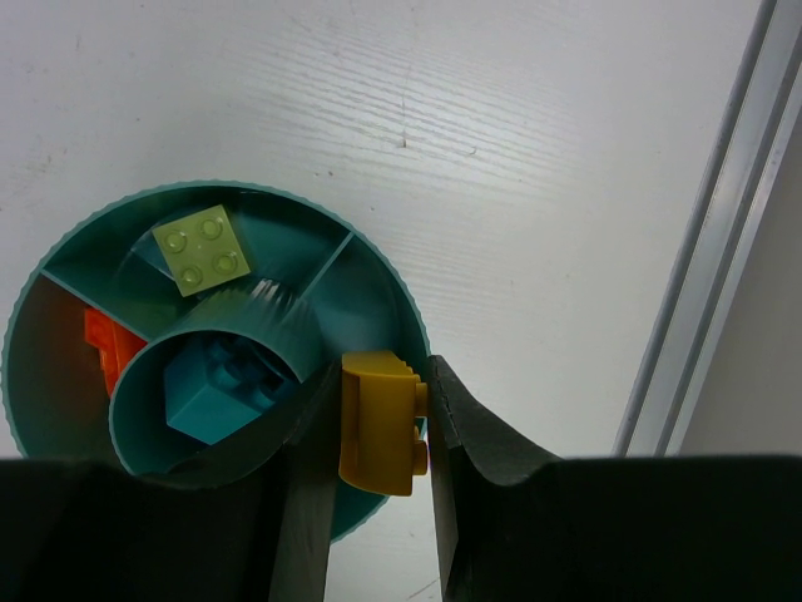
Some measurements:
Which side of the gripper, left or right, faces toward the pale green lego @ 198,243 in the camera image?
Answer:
Left.
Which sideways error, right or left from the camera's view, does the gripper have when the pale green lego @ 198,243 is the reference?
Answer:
Right.
